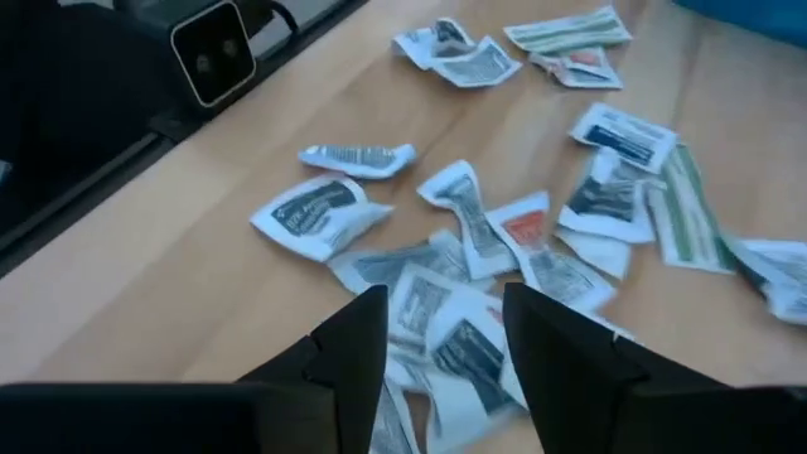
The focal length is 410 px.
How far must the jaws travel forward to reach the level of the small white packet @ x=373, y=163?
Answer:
~10.9 cm
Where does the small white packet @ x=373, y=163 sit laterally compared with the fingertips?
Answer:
Left 2.7 cm
